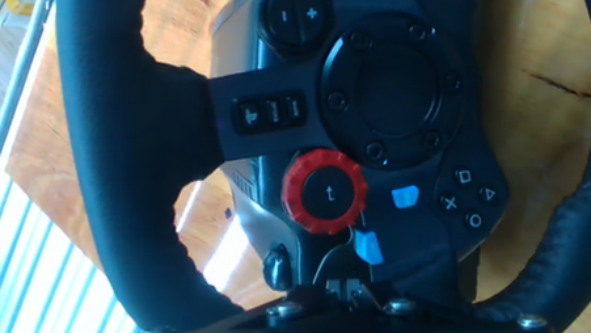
With a horizontal ruler's zero at the left edge of the photo, which has the larger reading, the red knob or the steering wheel?
Options: the red knob | the steering wheel
Answer:
the red knob
Would the horizontal pixel coordinate of the centre be larger than that of the steering wheel?
Options: yes | no
Answer:
yes
